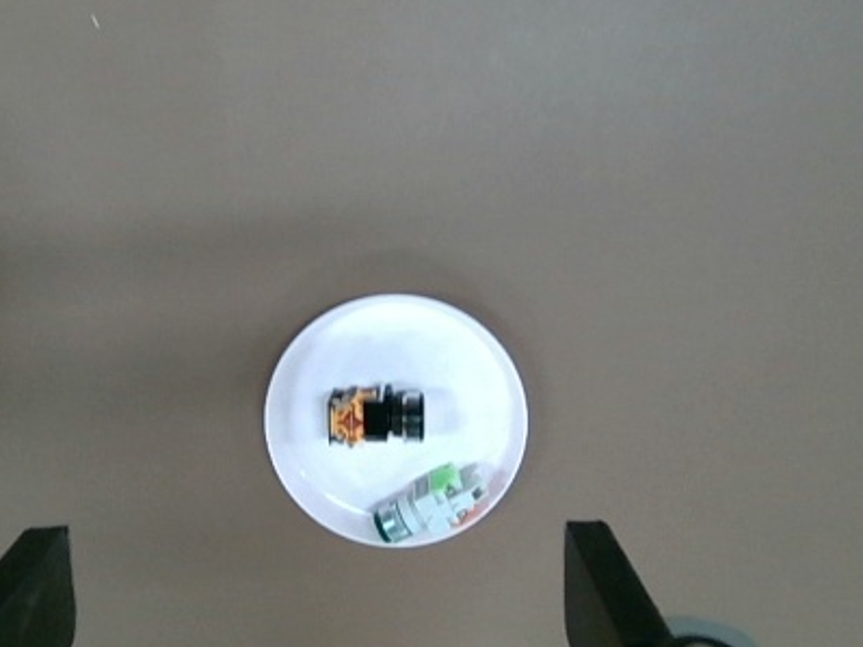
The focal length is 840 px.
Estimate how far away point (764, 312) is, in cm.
58.7
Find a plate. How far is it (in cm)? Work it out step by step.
Position in the image: (403, 340)
Edge pixels: (264, 420), (526, 420)
Size in pixels = 526 - 264 = 262 px
Actual size ≈ 18.6 cm
Depth = focal length × actual size / size in pixels = 840 × 18.6 / 262 = 59.6 cm
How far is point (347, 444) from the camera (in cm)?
60.5
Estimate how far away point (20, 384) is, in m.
0.61
